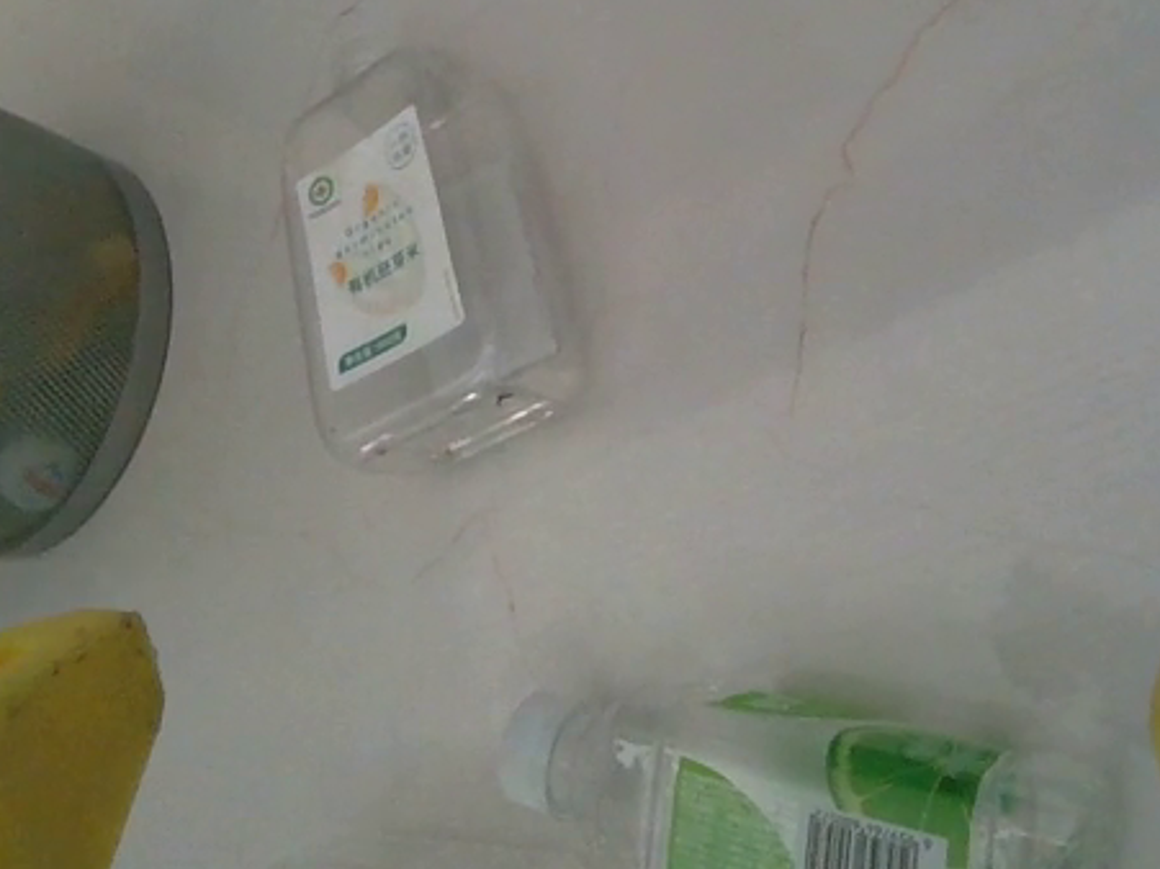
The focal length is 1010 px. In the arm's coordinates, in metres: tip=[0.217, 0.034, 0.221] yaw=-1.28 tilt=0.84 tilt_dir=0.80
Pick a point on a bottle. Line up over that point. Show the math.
Bottle: at (757, 806)
Where the gripper would land: (1021, 594)
Gap right in the image ≈ -0.055 m
Gap up in the image ≈ -0.049 m
Image right, in the arm's axes = (cos(yaw), sin(yaw)) = (cos(-1.28), sin(-1.28)) = (0.287, -0.958)
Image up, in the arm's axes = (-sin(yaw), cos(yaw)) = (0.958, 0.287)
Move = gap right * image right + gap up * image up = -0.055 * (0.287, -0.958) + (-0.049) * (0.958, 0.287) = (-0.063, 0.039) m
New position = tip + move = (0.217, 0.034) + (-0.063, 0.039) = (0.154, 0.073) m
Length of the move = sqrt((-0.063)^2 + 0.039^2) = 0.074 m
Already lined up (within 0.02 m)? 0.074 >= 0.02, so no
